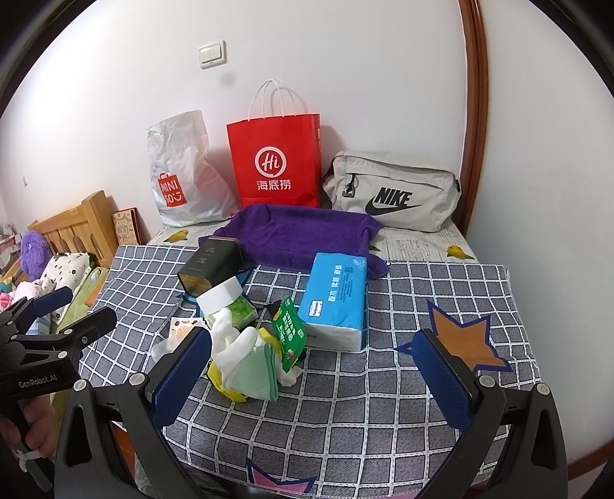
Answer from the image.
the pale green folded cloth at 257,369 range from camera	0.244 meters
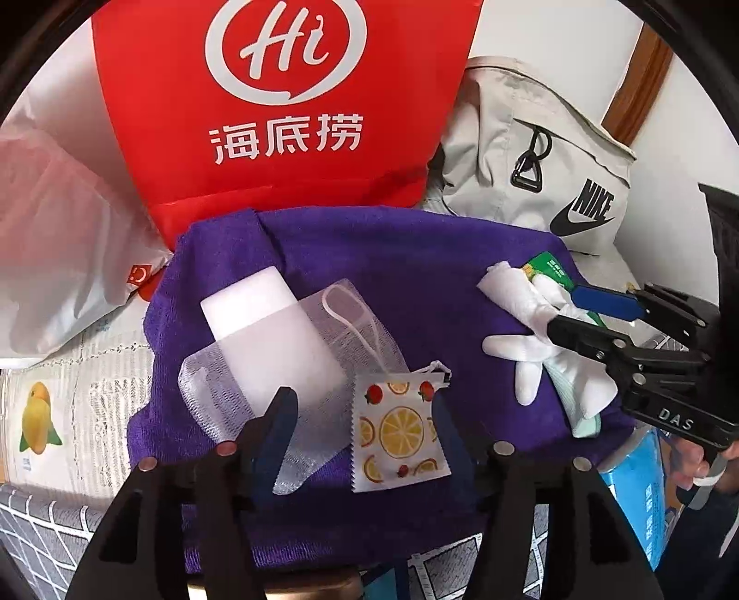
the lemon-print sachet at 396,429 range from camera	0.144 meters
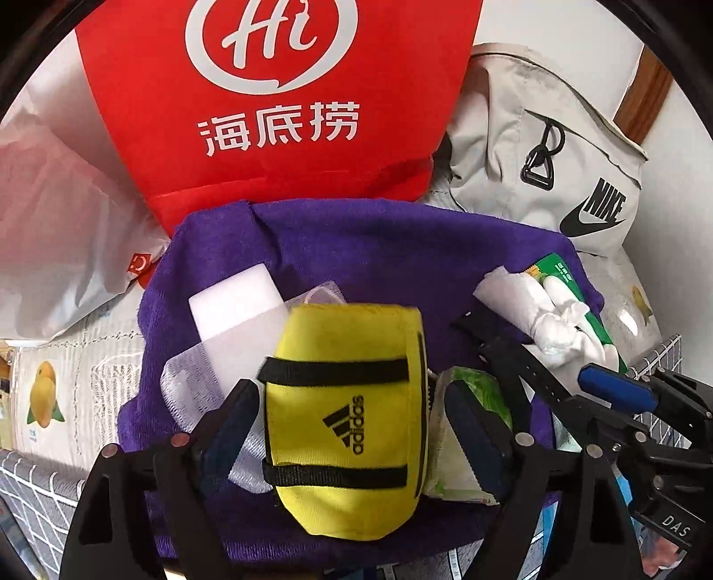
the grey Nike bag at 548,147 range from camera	0.155 meters
